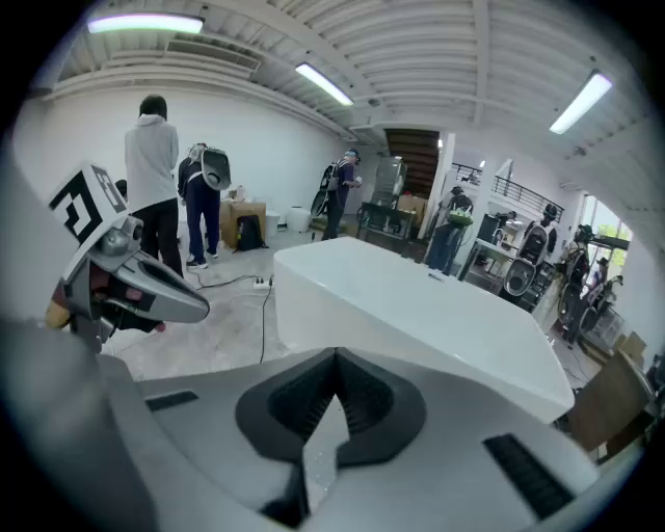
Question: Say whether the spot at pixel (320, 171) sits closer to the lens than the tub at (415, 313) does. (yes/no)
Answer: no

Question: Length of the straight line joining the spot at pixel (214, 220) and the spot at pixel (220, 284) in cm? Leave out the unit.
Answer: 77

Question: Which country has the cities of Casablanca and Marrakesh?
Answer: Casablanca and Marrakesh are in Morocco.

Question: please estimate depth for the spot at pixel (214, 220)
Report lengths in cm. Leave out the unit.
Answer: 149

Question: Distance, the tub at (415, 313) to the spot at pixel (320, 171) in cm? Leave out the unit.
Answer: 403

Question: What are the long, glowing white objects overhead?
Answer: Ceiling lights

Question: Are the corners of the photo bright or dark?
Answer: The corners of the photo are dark.

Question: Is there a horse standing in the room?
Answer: No, there is no horse in the room.

